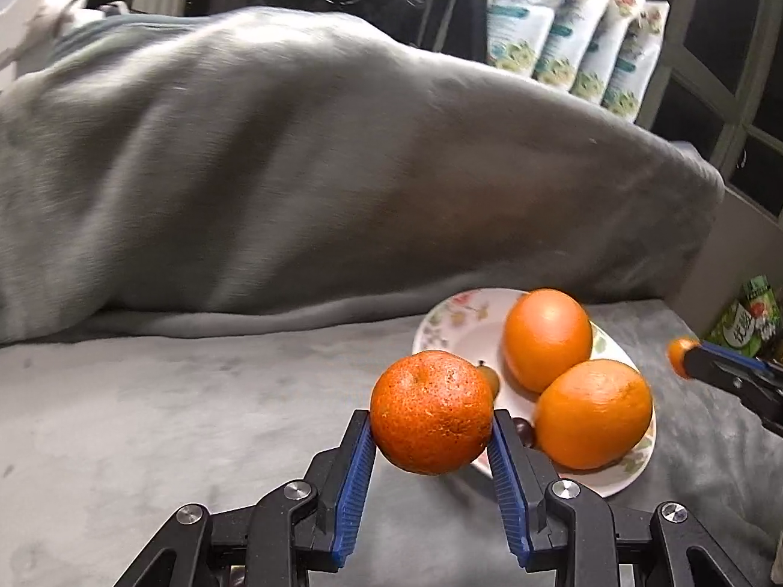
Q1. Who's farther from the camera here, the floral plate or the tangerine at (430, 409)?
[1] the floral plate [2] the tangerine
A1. 1

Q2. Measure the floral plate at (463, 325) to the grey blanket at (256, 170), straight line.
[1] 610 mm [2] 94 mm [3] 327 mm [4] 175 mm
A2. 4

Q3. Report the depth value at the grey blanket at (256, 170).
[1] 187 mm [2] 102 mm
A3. 1

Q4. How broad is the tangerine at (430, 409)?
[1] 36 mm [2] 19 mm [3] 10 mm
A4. 1

